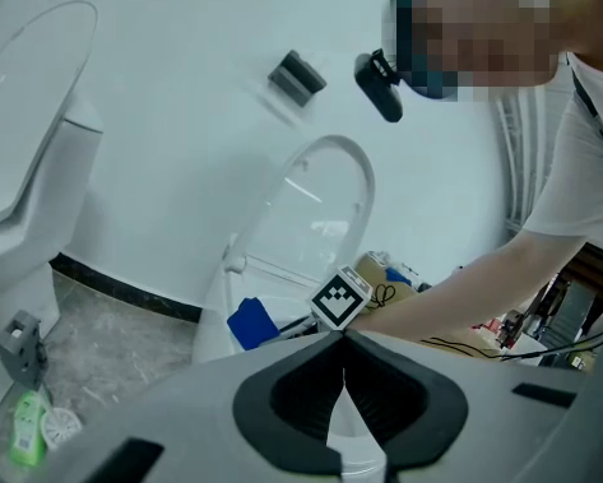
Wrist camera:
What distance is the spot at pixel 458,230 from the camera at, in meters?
1.436 m.
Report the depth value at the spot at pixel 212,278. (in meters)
0.779 m.
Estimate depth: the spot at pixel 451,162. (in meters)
1.064 m.
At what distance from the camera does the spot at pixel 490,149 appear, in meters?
1.225 m.
